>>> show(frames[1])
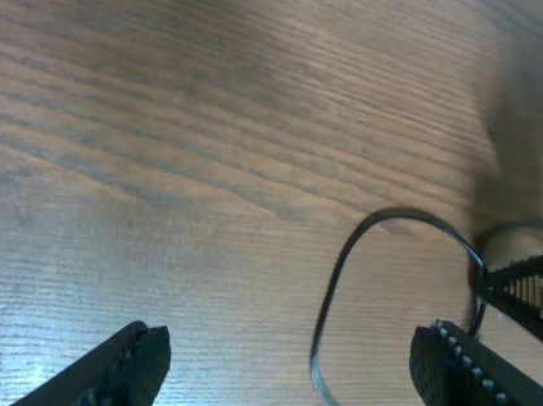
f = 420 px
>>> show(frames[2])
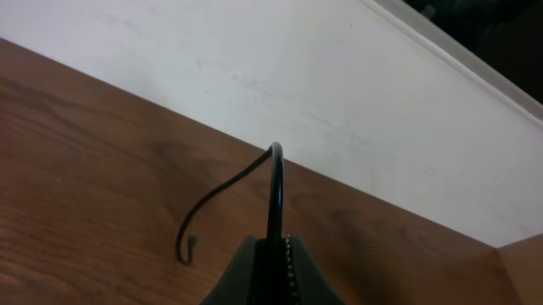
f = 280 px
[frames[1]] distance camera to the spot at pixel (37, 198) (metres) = 0.230
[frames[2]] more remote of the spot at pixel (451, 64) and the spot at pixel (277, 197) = spot at pixel (451, 64)
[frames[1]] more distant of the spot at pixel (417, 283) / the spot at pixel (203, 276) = spot at pixel (417, 283)
